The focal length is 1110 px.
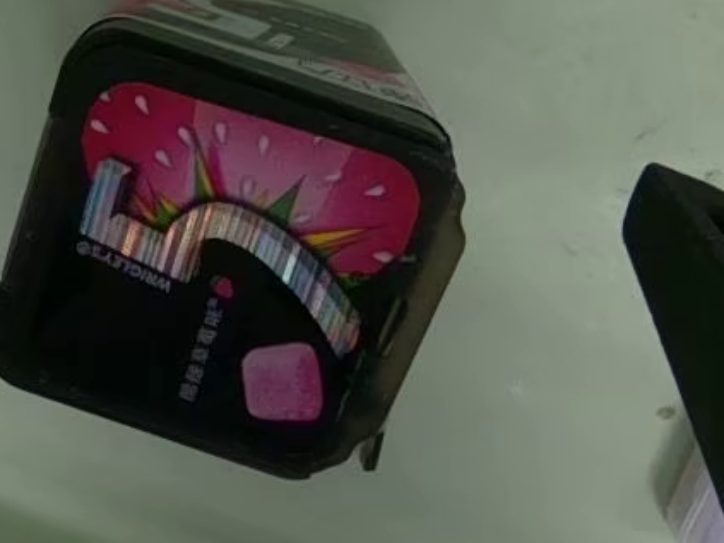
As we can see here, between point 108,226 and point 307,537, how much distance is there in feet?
0.401

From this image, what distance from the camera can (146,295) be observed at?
0.114m

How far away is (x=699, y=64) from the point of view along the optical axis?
0.634 ft

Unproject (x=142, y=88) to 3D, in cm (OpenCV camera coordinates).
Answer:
(-2.1, -1.8, 10.7)

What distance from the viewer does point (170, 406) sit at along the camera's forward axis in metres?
0.119

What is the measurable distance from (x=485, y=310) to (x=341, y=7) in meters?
0.059

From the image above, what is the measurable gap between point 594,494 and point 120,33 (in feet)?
0.477

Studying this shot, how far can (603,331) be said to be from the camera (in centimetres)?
20.8

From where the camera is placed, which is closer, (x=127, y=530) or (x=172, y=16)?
(x=172, y=16)

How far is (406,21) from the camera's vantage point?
0.612 feet

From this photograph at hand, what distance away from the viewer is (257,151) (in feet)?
0.361

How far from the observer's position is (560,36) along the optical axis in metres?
0.190

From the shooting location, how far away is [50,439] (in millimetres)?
208

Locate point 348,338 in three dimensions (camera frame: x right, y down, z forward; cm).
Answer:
(-0.2, 0.7, 11.7)

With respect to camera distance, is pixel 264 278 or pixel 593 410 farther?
pixel 593 410

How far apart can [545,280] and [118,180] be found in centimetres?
11.0

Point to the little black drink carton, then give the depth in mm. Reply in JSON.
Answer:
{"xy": [225, 276], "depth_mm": 114}
